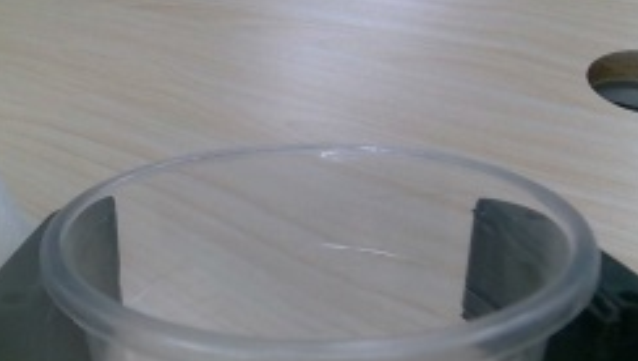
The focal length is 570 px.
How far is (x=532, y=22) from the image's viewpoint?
1.067 ft

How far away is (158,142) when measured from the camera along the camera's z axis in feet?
0.89

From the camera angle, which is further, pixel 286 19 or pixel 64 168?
pixel 286 19

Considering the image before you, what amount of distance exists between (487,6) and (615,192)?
0.15 metres

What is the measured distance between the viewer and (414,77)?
29.6cm

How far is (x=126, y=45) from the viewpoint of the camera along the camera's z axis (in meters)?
0.34

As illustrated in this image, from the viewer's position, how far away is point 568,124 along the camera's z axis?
0.26m

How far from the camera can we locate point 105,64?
12.70 inches

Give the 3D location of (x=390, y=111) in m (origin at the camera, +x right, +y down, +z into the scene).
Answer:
(0.033, -0.032, 0.276)

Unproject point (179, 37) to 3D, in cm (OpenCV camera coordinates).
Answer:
(-8.5, -8.6, 33.8)

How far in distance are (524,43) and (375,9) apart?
0.09m

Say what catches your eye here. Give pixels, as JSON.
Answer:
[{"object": "single clear cup", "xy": [320, 281]}]

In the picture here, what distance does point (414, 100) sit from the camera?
0.28 metres

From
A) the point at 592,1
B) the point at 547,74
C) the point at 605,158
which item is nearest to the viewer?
the point at 605,158

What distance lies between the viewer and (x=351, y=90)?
0.29m

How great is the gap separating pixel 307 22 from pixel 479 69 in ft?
0.34

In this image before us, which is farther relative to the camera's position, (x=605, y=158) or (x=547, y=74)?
(x=547, y=74)

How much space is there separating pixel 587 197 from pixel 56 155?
0.768 ft
